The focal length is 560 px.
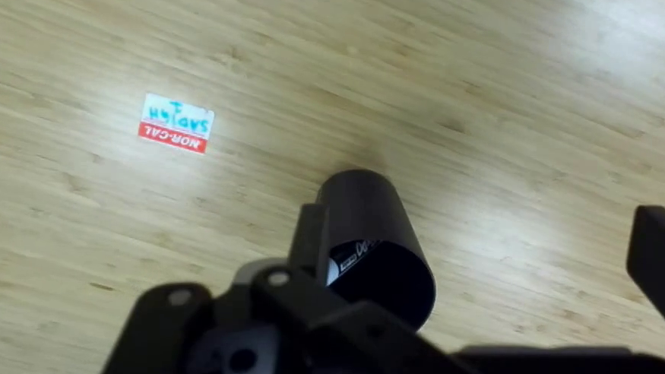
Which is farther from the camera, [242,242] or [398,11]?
[242,242]

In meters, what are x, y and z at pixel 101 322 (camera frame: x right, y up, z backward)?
(-0.201, -0.118, -0.517)

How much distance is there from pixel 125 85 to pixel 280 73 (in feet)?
0.37

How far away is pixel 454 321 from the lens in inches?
20.40

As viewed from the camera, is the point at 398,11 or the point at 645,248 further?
the point at 398,11

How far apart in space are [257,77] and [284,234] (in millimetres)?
136

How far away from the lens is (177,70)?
0.41m

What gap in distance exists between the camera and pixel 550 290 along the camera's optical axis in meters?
0.50

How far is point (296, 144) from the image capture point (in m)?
0.44

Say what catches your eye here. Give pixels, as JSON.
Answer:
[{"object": "marker", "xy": [349, 260]}]

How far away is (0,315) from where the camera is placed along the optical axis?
0.51 m

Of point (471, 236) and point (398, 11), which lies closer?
point (398, 11)

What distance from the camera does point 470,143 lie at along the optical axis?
43.8cm

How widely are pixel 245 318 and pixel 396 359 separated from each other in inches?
1.55

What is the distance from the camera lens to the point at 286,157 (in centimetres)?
44.4

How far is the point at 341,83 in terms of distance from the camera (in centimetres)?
41.6

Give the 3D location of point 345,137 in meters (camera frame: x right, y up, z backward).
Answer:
(0.010, 0.039, -0.436)

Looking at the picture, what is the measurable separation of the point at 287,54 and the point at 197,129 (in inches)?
3.59
